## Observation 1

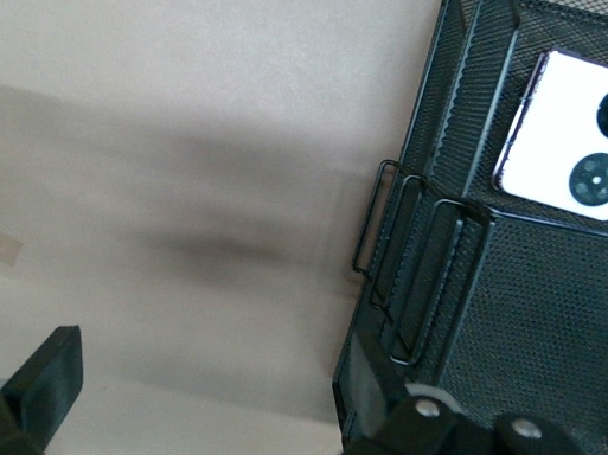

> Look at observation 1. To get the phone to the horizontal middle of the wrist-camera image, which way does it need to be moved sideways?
left
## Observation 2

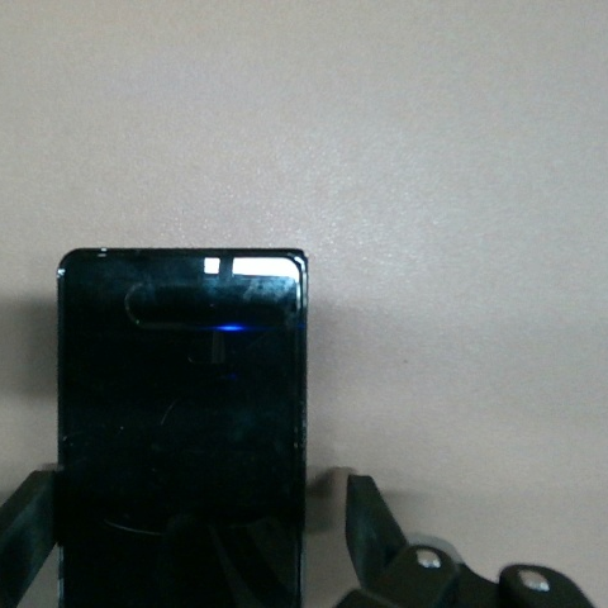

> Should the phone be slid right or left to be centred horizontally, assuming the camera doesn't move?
right
